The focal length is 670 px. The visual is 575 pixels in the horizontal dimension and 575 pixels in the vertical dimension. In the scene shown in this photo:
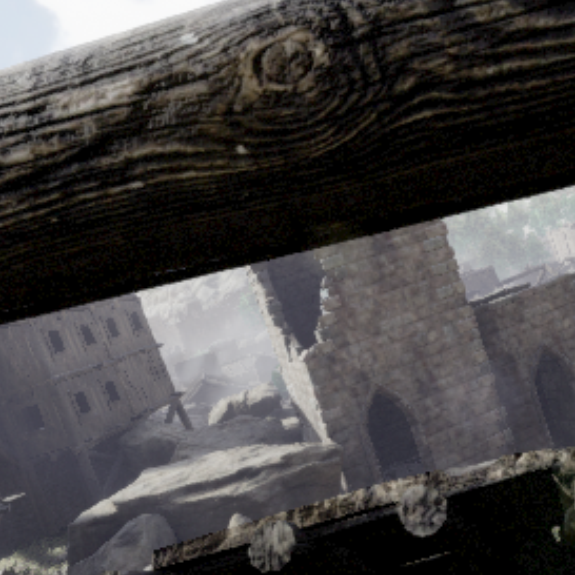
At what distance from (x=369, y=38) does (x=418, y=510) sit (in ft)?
10.5

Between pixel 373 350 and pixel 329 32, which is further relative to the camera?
pixel 373 350

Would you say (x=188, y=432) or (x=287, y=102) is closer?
(x=287, y=102)

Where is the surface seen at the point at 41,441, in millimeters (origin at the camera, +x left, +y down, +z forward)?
(9479, 6150, 28431)

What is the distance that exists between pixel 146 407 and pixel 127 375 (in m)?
1.82

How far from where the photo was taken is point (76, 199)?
1.15 m

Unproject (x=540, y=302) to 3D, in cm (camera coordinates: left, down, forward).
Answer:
(-949, 56, 2400)

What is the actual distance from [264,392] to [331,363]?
18.2 metres

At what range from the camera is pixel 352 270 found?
21.9 metres

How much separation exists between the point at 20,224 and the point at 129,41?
35 centimetres

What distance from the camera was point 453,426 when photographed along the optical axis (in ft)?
72.0

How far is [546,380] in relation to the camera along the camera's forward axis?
26.8 meters

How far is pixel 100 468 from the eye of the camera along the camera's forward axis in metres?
32.5

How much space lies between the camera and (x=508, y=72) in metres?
0.91

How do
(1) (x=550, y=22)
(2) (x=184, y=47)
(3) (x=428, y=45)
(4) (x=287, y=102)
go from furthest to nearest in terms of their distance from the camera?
(2) (x=184, y=47) > (4) (x=287, y=102) > (3) (x=428, y=45) > (1) (x=550, y=22)

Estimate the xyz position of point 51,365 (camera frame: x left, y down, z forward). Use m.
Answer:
(9.10, 3.16, 28.61)

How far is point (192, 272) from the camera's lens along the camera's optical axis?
1.30 meters

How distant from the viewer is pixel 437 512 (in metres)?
3.64

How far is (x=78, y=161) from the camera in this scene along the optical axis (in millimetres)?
1146

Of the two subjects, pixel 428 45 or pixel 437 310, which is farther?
pixel 437 310

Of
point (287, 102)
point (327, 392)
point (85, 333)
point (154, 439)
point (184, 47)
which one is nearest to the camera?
point (287, 102)

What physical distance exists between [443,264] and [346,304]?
11.9ft

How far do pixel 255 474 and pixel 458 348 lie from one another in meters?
7.83
